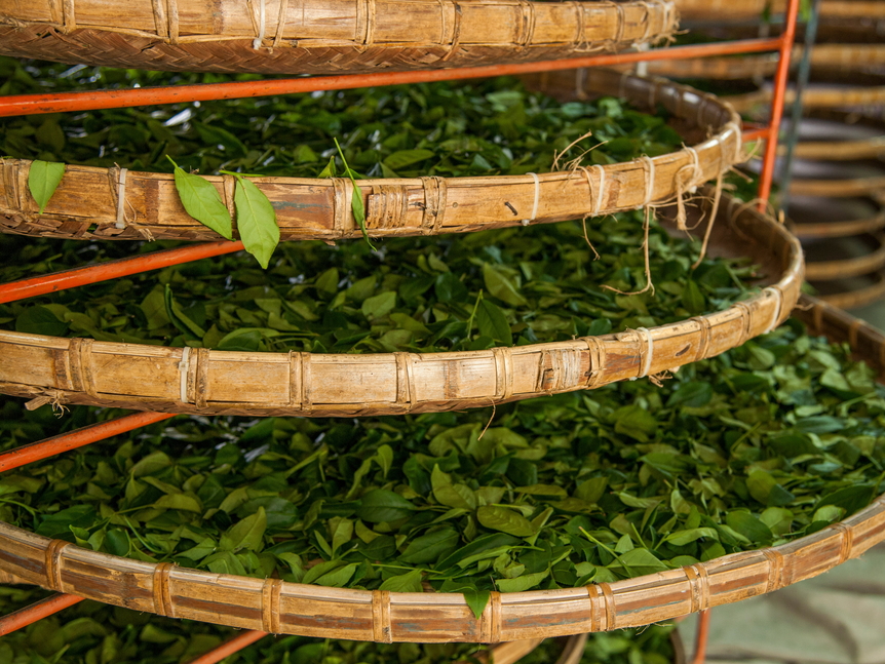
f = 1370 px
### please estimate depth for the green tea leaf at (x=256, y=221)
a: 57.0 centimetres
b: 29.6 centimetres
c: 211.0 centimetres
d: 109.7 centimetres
d: 109.7 centimetres

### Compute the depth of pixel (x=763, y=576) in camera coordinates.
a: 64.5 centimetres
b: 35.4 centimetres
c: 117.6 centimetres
c: 117.6 centimetres

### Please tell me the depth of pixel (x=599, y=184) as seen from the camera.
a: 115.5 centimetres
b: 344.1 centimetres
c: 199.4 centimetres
a: 115.5 centimetres

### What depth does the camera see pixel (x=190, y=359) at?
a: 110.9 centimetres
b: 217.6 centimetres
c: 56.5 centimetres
a: 110.9 centimetres

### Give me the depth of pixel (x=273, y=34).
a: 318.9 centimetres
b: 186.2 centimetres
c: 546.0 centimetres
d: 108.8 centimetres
d: 108.8 centimetres

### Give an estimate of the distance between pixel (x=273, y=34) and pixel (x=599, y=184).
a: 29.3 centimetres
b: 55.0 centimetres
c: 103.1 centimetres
a: 29.3 centimetres

